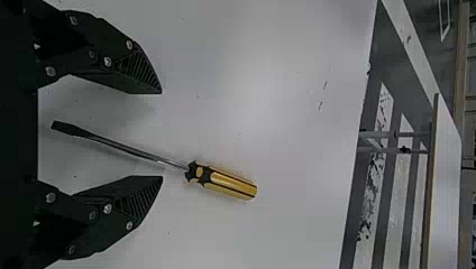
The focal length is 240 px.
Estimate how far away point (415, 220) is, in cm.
334.1
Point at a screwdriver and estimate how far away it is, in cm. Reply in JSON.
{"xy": [216, 179], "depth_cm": 21.8}
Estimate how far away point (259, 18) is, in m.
0.292
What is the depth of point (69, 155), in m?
0.164
